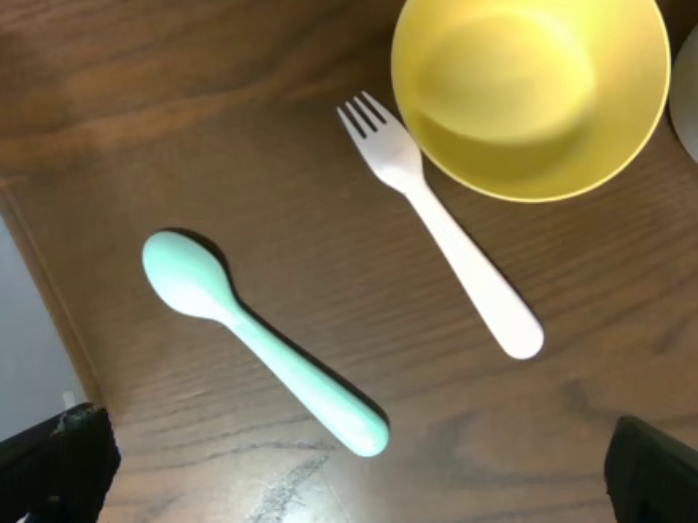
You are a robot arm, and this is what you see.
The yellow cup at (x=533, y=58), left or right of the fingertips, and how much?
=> Roughly 9.1 centimeters to the right.
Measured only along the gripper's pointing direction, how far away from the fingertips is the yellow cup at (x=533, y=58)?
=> 21.2 centimeters forward.
